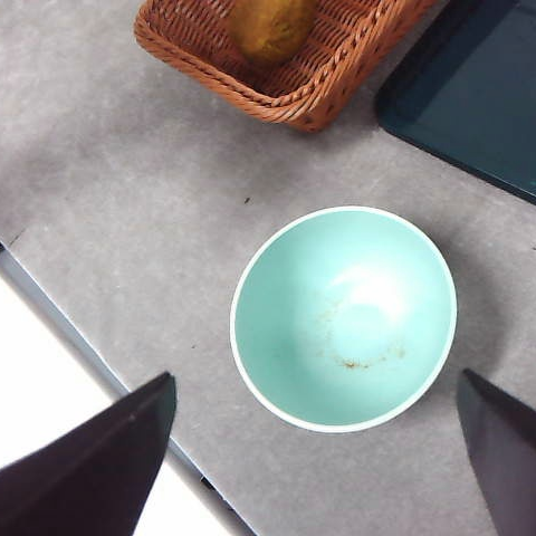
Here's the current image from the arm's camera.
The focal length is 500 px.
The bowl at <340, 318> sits 19.3 cm from the gripper's fingertips.
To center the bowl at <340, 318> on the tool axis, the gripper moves 1.5 cm right and 7.3 cm down.
